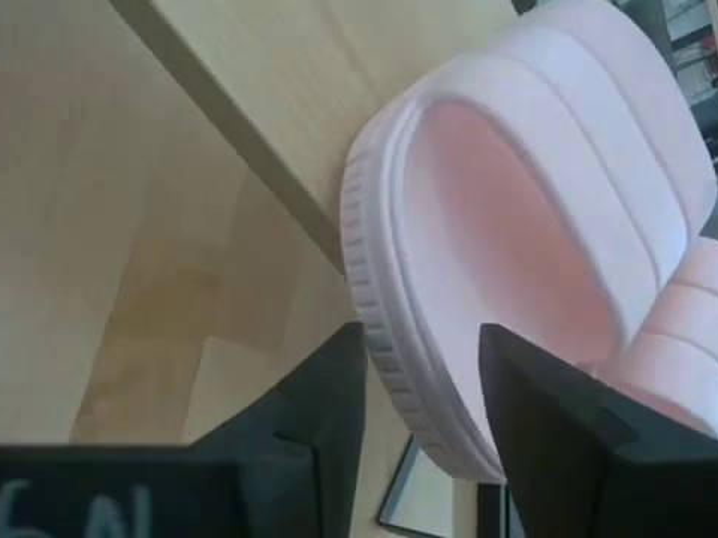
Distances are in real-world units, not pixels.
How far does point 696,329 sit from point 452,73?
4.93 inches

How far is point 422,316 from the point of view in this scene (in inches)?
4.37

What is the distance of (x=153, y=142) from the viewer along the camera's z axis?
258 mm

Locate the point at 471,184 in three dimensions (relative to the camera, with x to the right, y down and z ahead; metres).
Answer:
(0.033, -0.025, 0.143)

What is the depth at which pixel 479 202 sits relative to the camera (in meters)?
0.14

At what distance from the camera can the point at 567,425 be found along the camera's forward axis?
0.07 meters

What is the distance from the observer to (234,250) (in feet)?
0.91

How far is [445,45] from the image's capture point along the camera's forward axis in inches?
7.77

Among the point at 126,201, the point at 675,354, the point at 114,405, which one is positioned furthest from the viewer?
the point at 126,201

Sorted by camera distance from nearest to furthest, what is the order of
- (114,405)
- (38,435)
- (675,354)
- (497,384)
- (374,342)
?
(497,384) → (374,342) → (675,354) → (38,435) → (114,405)

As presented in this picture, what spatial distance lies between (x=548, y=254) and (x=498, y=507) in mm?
299

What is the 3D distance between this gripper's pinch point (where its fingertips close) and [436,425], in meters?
0.02

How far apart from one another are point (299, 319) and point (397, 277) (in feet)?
0.64

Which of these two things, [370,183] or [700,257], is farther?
[700,257]

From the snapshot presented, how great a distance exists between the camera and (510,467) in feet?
0.28

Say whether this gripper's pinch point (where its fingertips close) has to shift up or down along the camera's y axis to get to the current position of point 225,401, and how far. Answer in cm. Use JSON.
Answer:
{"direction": "down", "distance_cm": 4.9}

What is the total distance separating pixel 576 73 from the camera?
0.14m

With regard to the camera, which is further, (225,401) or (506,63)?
(225,401)

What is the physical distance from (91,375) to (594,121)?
218mm

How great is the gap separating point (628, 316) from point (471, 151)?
65 millimetres

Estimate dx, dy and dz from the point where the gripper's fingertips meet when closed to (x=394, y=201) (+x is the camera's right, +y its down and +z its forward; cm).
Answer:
(-0.4, -3.5, 0.7)

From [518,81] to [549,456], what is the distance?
0.331 feet

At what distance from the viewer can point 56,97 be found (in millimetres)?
229

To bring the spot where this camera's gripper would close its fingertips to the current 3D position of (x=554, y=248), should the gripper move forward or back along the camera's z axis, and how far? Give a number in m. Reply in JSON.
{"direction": "forward", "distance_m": 0.034}

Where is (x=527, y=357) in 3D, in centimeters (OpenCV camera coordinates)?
(2.9, 1.6, 8.4)

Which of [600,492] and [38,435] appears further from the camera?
[38,435]

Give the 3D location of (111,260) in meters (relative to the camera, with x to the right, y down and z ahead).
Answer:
(-0.116, -0.004, 0.230)
